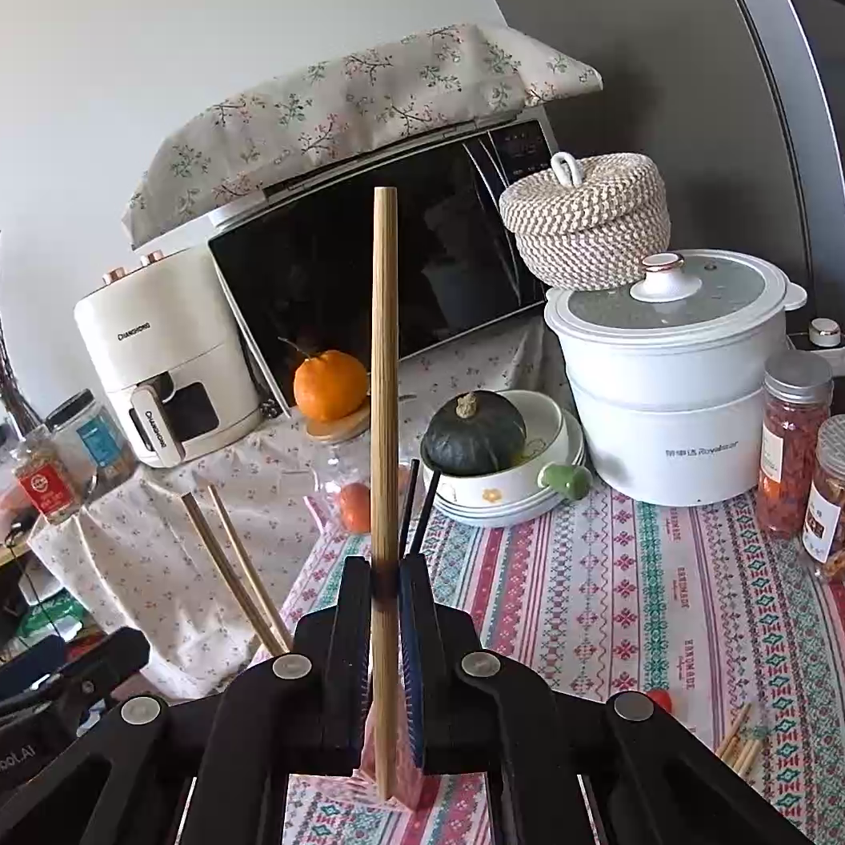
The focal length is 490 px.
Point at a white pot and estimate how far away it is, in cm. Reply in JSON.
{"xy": [666, 356], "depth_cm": 30.6}
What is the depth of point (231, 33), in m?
0.623
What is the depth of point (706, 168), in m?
0.460
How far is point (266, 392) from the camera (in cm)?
71.6
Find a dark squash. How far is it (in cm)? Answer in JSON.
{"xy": [474, 435], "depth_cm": 45.0}
